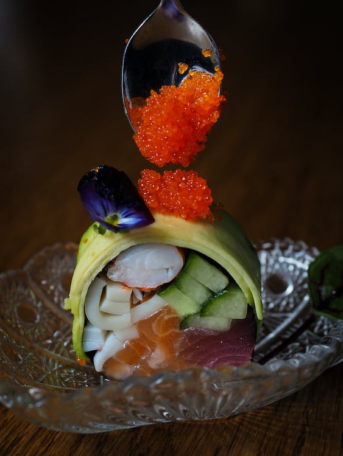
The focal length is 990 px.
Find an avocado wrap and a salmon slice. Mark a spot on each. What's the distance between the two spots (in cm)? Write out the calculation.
Avocado wrap: at (181, 237), depth ≈ 29.2 cm
Salmon slice: at (149, 347), depth ≈ 30.9 cm
Gap across the image ≈ 3.6 cm
Depth gap = 30.9 - 29.2 = 1.7 cm
Distance = √(gap across the image² + depth gap²) = √(3.6² + 1.7²) = 4.0 cm
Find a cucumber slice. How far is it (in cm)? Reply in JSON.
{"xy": [206, 322], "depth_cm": 30.4}
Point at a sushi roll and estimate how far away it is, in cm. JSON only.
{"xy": [161, 287], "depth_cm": 30.3}
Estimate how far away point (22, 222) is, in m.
0.408
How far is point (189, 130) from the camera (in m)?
0.288
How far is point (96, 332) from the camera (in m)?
0.309
